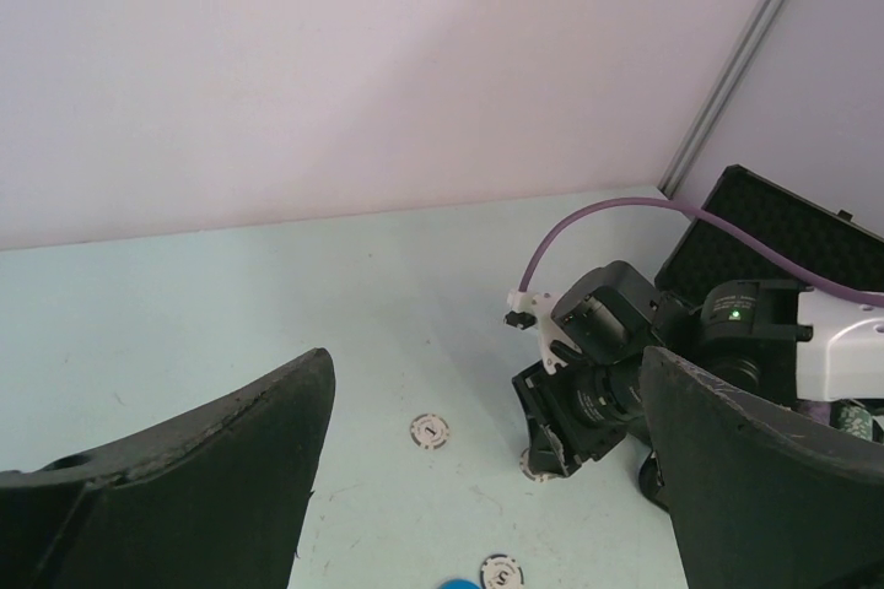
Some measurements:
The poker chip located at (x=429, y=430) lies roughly 43.3 cm from the fingertips.
